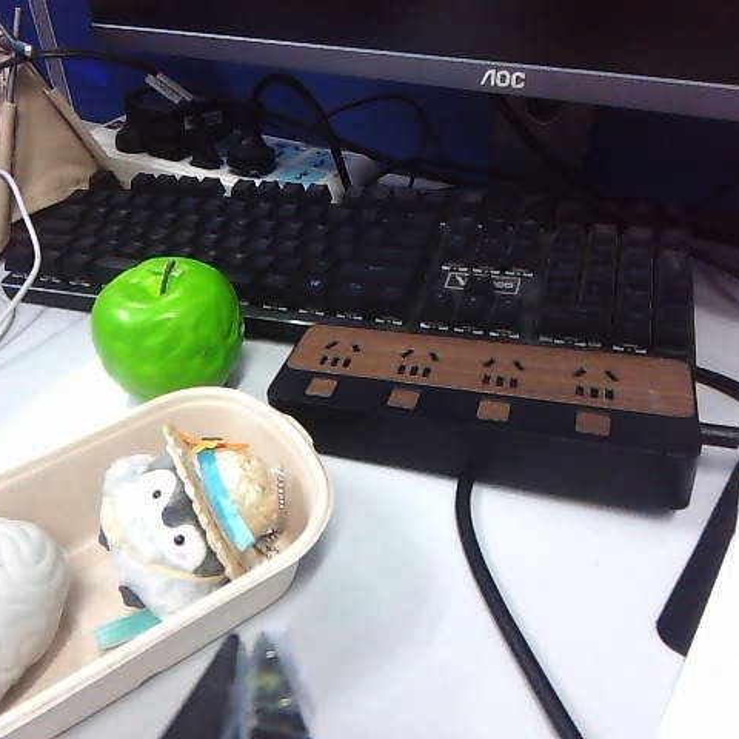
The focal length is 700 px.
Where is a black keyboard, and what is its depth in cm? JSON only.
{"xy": [394, 254], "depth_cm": 42.5}
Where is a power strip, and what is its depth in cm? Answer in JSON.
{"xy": [488, 410], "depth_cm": 32.3}
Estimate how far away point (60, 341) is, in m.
0.450
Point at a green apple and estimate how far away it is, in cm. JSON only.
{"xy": [167, 325], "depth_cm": 34.9}
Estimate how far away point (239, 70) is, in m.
0.598
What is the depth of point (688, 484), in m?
0.299
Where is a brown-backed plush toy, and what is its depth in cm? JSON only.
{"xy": [190, 516], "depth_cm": 26.4}
